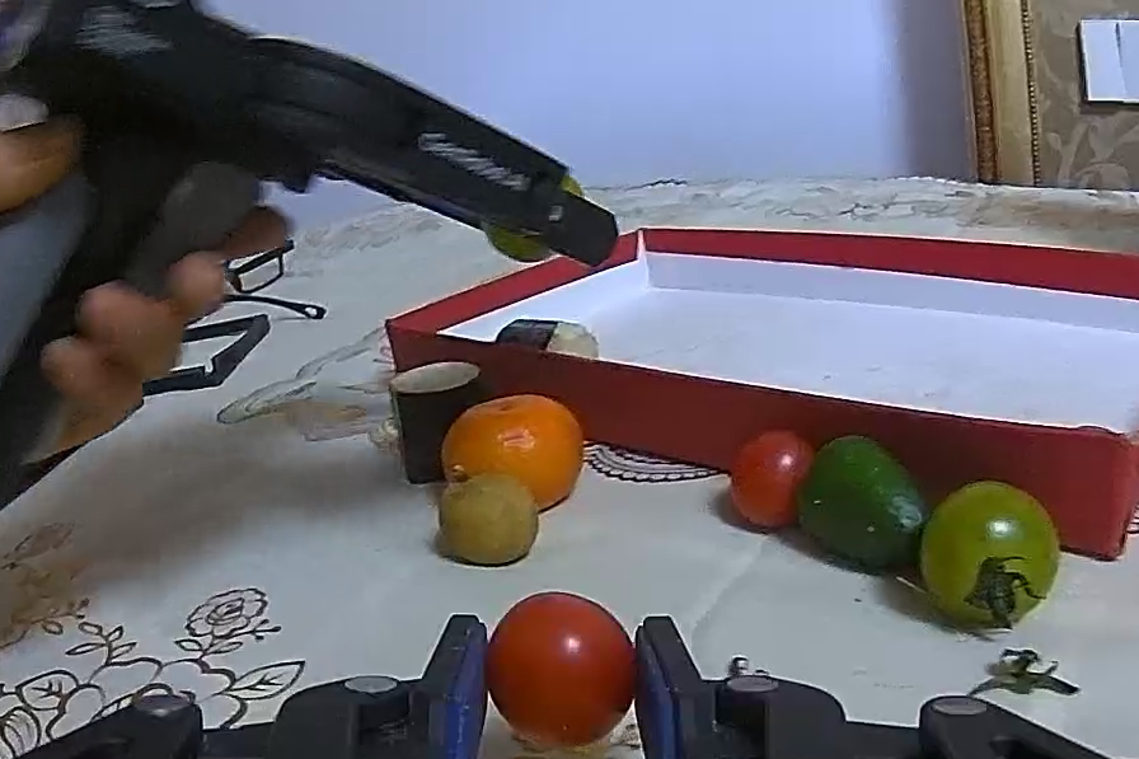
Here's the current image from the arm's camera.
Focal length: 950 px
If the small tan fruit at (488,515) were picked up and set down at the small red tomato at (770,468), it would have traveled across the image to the right.
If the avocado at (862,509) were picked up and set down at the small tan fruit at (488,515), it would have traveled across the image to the left.
